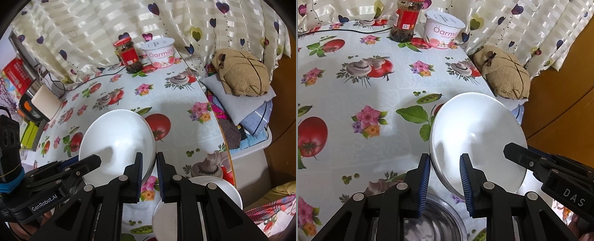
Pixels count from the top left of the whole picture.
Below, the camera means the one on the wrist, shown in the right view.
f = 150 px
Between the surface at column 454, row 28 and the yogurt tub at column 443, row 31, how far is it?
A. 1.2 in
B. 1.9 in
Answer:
A
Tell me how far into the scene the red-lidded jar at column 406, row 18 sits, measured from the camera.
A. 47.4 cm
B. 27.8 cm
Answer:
B
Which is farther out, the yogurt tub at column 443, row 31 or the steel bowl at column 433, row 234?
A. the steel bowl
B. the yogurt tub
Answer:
B
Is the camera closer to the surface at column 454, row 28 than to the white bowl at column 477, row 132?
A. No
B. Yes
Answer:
A
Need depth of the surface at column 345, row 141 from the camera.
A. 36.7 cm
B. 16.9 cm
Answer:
B
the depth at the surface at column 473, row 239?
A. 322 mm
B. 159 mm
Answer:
B
